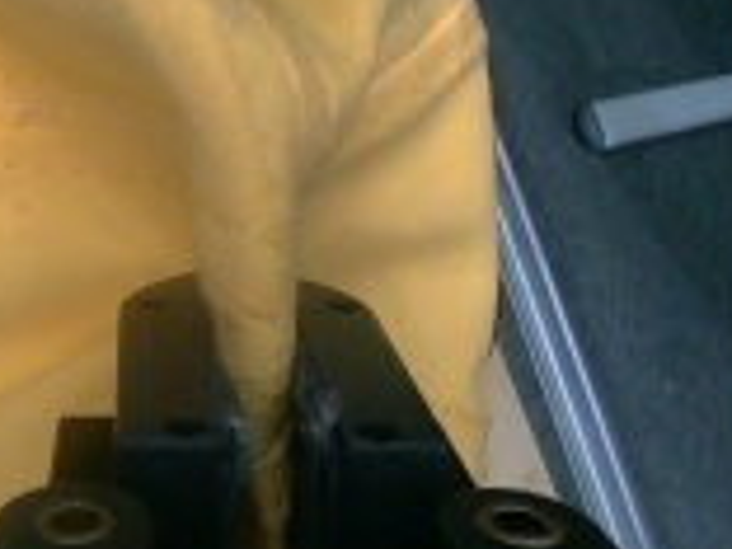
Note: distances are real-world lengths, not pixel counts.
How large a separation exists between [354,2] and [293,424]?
0.06 m

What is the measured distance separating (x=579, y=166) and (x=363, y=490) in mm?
1537

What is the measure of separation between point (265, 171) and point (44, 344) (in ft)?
0.20

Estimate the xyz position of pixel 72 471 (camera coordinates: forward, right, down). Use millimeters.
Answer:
(84, -25, 17)

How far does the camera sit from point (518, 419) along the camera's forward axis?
582 mm

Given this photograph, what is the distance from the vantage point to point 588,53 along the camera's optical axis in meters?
1.65

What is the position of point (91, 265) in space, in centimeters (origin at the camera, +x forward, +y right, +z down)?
(13.1, -3.6, -0.1)

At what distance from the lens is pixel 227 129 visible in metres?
0.09

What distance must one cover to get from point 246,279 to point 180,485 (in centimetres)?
2.2

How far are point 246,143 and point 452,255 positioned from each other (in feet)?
0.26

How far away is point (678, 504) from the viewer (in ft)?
5.00

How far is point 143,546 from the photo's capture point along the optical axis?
0.07m

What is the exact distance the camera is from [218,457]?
0.255 ft

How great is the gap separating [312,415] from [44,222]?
5.9 centimetres

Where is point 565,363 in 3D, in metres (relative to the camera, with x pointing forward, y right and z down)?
(1.468, 0.259, 0.122)

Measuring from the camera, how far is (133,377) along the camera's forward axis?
0.09 m

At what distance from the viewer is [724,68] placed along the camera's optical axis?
1.81m

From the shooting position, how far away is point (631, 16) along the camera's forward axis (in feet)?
5.65
